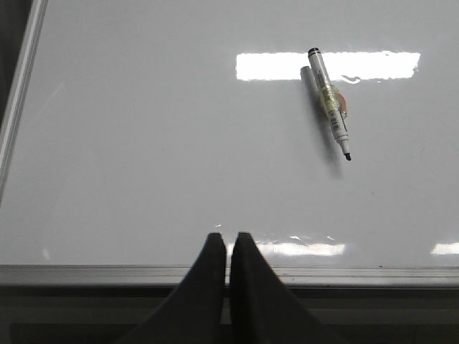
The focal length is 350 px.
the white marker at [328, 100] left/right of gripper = Right.
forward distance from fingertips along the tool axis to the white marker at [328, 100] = 28 cm.
